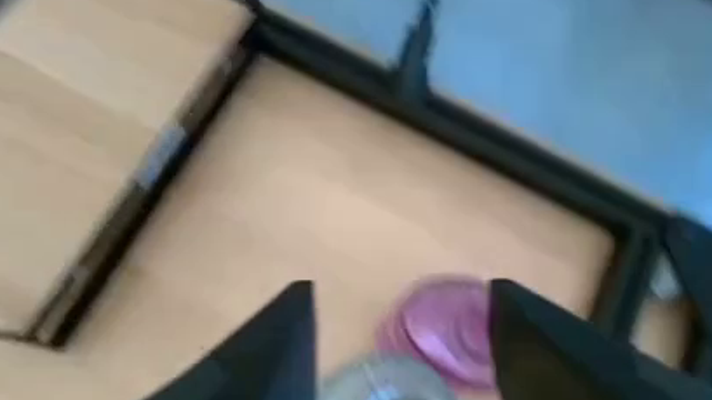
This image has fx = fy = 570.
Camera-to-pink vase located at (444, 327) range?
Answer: Approx. 226 mm.
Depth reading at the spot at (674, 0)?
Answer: Approx. 1474 mm.
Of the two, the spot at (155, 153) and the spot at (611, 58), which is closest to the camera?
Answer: The spot at (155, 153).
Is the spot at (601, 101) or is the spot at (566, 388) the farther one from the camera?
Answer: The spot at (601, 101).
